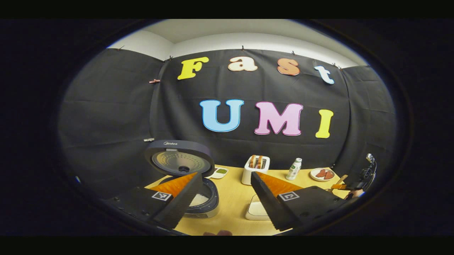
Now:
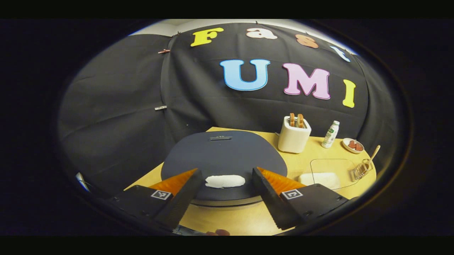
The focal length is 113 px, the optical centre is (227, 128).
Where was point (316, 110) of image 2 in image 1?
[285, 146]
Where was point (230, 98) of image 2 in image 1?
[207, 138]
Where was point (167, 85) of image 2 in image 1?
[156, 119]
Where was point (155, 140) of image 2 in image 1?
[143, 165]
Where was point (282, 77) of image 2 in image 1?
[254, 117]
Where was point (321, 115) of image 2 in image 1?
[291, 150]
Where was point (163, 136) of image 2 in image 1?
[150, 163]
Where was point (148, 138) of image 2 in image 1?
[137, 164]
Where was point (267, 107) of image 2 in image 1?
[238, 146]
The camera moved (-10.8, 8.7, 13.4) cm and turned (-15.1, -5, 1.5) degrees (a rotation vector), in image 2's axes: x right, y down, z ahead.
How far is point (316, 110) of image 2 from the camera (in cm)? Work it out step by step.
In image 1: (285, 146)
Lens distortion: too large to triangulate
Depth ≈ 62.0 cm
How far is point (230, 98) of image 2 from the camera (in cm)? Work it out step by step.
In image 1: (207, 138)
Lens distortion: too large to triangulate
Depth ≈ 76.0 cm
